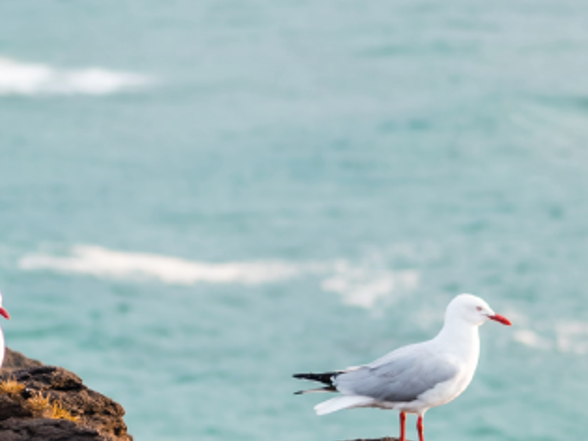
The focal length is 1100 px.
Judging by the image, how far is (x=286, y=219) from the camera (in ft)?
177

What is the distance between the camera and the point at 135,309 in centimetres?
4536

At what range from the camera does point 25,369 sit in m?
12.6

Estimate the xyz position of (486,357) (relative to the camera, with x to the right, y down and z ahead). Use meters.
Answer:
(7.48, 5.34, 42.48)

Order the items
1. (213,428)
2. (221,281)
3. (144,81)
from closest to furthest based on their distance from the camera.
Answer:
(213,428) < (221,281) < (144,81)

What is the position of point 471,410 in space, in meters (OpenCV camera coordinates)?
(6.30, 6.73, 38.77)

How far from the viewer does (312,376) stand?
11159 millimetres

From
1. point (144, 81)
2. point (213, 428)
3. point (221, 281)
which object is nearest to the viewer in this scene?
point (213, 428)

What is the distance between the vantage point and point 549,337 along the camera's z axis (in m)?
43.6

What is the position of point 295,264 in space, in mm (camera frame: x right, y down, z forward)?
(93, 1960, 49177)

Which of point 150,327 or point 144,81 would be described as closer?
point 150,327

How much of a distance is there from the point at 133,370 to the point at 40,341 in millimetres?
3969

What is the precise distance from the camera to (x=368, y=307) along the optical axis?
145 ft

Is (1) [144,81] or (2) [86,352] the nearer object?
(2) [86,352]

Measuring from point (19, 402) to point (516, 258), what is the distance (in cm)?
4063

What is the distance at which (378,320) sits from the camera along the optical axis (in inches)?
1679

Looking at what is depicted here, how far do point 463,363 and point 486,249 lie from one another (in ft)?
133

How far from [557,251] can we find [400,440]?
40.8m

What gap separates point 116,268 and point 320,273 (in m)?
8.93

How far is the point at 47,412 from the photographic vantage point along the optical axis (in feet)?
36.6

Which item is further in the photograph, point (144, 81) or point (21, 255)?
point (144, 81)

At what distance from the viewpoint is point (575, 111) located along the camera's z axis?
70.2 metres

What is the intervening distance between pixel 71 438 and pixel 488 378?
1263 inches
